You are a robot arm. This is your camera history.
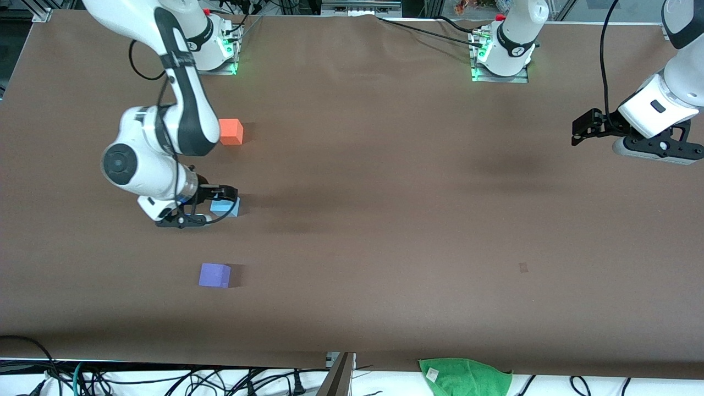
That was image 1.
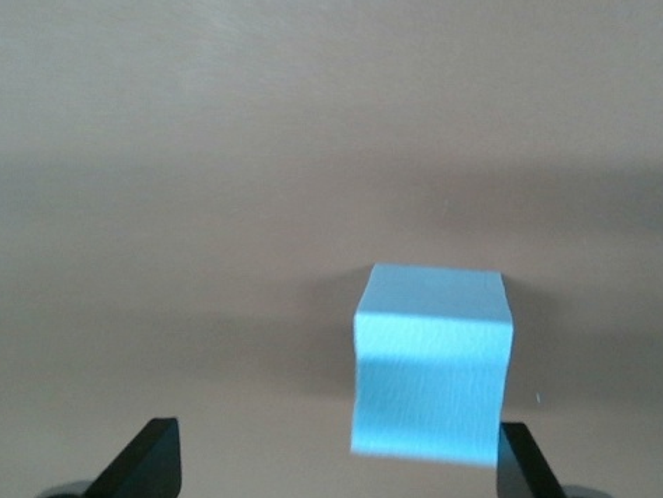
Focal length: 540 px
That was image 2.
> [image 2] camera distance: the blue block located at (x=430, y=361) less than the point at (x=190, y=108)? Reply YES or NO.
YES.
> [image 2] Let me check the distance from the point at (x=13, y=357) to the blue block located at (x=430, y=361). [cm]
24.6 centimetres.
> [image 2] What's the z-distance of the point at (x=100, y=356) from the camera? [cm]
30.7 centimetres.
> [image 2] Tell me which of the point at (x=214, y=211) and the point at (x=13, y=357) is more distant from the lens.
The point at (x=13, y=357).
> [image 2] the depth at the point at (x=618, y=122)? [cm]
22.1 centimetres.
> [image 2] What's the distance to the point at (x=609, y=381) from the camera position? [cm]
25.4 centimetres.
